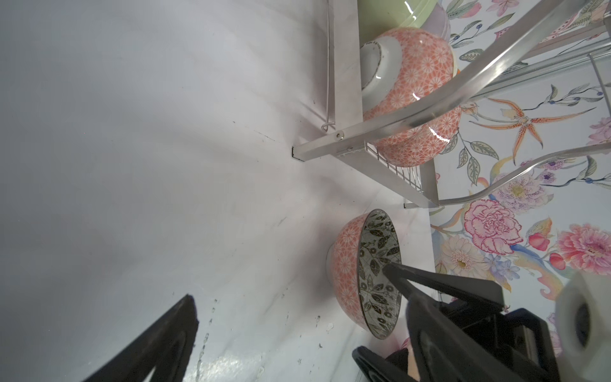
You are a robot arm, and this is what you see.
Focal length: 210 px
Before grasping the patterned bowl at (408, 59), should you move the gripper right? (Y/N)
Y
What is the depth gap between the gripper fingertips and the patterned bowl at (408, 59), along the approach direction only? [mm] No need to be exact. Just the number.
153
